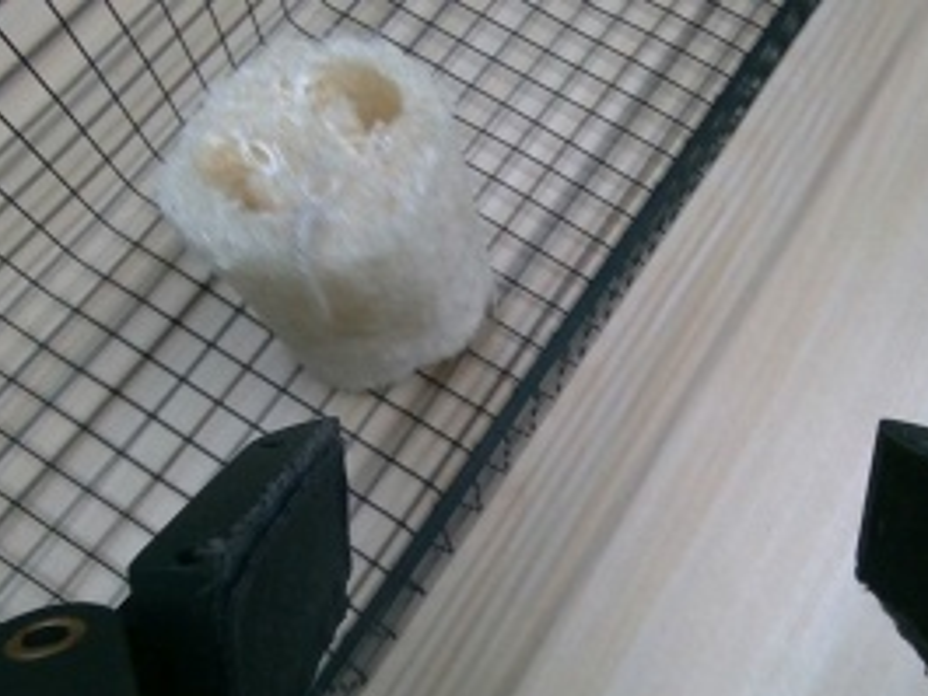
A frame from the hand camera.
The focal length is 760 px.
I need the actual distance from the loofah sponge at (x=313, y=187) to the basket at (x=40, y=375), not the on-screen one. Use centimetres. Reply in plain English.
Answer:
Straight-line distance, the loofah sponge at (x=313, y=187) to the basket at (x=40, y=375): 12.6 centimetres.
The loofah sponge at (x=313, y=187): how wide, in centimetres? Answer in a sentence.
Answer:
The span of the loofah sponge at (x=313, y=187) from edge to edge is 5.6 centimetres.
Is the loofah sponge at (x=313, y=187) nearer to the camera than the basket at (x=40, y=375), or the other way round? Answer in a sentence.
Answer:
Of the two, the basket at (x=40, y=375) and the loofah sponge at (x=313, y=187), the one nearest the camera is the loofah sponge.
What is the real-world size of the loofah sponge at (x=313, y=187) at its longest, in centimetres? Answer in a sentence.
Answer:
At full length, the loofah sponge at (x=313, y=187) measures close to 7.8 centimetres.
